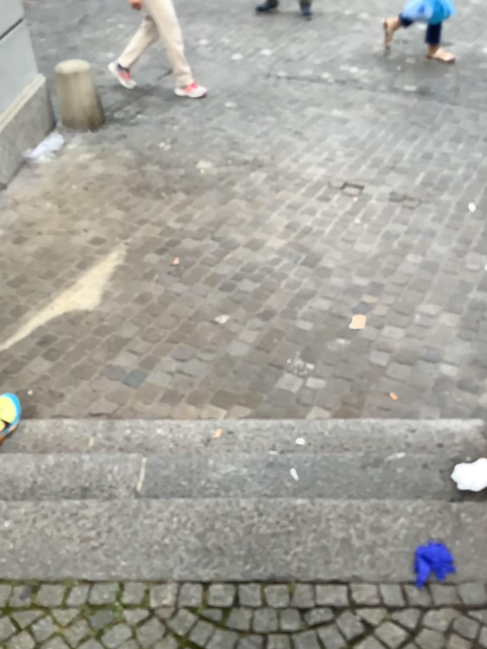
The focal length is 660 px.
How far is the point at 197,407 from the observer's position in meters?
2.68

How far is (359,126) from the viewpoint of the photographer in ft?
16.5

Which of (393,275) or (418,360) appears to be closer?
(418,360)

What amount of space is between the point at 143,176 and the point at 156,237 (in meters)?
0.84

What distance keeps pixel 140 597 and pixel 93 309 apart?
1.88 m

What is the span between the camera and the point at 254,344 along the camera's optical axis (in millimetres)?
3000

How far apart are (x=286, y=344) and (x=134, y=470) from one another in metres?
1.11

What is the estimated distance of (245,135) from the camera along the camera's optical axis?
16.2 feet

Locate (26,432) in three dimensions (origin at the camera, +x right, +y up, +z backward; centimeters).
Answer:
(-80, -40, -246)

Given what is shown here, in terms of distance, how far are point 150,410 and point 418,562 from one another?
135 centimetres

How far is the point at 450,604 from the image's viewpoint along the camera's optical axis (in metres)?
1.52

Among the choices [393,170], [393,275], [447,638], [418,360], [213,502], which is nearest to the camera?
[447,638]

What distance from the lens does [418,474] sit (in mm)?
2056

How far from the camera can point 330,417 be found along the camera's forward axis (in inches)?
101

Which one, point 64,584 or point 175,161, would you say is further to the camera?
point 175,161

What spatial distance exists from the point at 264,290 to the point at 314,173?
1.40 metres

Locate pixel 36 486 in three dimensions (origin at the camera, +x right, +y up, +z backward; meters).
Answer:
(-0.63, -0.49, -2.00)

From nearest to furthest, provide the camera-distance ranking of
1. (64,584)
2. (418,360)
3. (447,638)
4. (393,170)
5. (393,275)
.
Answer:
(447,638) < (64,584) < (418,360) < (393,275) < (393,170)

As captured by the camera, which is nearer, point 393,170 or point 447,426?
point 447,426

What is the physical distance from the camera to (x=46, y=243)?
3763mm

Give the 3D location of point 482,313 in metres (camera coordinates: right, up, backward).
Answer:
(1.14, 0.06, -3.15)

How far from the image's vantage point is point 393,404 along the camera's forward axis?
262 cm

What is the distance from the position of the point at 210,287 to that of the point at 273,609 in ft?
6.69
